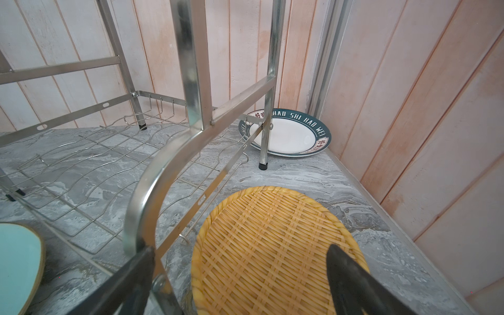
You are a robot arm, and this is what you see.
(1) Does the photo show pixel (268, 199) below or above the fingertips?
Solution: above
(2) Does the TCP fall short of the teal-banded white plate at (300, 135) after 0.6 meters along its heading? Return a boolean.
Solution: false
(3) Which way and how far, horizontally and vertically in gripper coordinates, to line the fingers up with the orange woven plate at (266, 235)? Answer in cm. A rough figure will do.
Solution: right 3 centimeters, then down 9 centimeters
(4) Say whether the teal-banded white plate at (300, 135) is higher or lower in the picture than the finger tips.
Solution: higher
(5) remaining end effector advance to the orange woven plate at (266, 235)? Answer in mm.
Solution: 91 millimeters
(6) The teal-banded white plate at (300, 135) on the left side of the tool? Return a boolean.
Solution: false
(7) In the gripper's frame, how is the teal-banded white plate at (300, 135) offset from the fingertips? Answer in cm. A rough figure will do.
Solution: right 13 centimeters, then down 6 centimeters, then forward 33 centimeters
